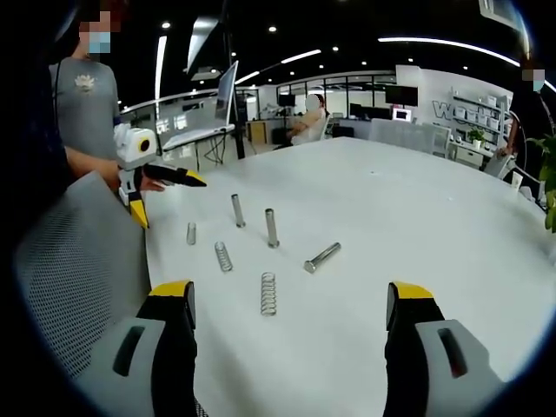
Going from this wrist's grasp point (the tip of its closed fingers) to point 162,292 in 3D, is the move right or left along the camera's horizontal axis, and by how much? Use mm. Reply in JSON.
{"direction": "left", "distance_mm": 67}

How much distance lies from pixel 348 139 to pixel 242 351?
4.224 ft

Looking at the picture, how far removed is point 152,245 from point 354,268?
1.138ft

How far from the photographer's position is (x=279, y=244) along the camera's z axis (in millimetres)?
268

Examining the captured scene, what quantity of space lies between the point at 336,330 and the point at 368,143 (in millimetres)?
1099

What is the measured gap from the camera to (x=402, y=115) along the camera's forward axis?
2.142 meters

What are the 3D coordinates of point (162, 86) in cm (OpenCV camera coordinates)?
(-372.4, -362.0, 373.9)

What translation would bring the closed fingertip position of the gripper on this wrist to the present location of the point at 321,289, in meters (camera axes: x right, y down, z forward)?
(0.037, 0.034, 0.067)

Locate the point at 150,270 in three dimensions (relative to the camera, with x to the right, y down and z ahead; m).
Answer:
(-0.215, 0.104, 0.224)

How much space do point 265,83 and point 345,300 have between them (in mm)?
6234

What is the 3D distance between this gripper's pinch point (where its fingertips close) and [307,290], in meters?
0.078

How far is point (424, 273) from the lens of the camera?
181mm

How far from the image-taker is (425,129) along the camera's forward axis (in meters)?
0.808

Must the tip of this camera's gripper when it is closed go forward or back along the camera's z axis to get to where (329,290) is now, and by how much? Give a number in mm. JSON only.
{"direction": "forward", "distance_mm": 63}

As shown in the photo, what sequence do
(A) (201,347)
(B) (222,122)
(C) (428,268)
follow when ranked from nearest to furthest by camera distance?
(A) (201,347), (C) (428,268), (B) (222,122)

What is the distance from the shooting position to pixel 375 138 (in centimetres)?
110.1

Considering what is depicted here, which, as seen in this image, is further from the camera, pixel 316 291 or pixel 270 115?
pixel 270 115

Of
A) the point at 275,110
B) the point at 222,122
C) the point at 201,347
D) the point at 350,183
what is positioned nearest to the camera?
the point at 201,347

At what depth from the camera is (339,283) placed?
7.71 inches

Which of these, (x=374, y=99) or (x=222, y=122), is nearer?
(x=222, y=122)

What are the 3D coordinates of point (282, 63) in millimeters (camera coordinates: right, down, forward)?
(-70, -4369, 4426)

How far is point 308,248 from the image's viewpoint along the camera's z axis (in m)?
0.258

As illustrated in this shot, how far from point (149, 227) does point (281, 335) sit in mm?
370

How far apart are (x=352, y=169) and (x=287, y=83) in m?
5.801

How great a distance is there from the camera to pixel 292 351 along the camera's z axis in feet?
0.423

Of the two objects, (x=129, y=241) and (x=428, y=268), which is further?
(x=129, y=241)

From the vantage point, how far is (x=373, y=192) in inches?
15.88
